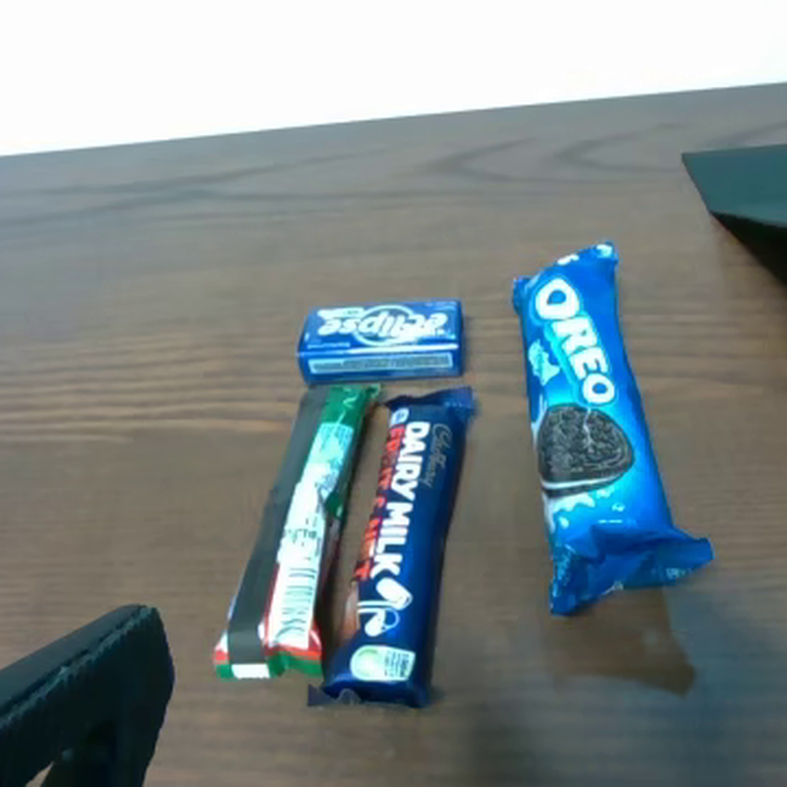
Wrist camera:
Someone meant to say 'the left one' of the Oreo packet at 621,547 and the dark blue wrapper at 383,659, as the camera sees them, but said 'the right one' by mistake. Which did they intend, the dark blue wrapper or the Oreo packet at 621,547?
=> The dark blue wrapper
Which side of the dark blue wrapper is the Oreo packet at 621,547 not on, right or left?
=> Left
